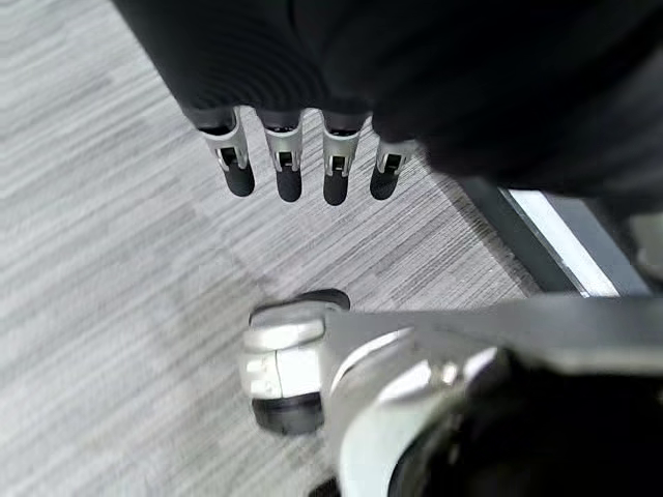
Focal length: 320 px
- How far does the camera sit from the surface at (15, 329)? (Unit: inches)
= 21.6
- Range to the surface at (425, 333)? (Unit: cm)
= 19.3
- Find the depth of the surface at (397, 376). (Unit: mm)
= 171
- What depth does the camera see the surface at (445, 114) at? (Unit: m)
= 0.079
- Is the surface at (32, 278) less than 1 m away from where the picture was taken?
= yes
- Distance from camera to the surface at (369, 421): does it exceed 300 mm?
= no
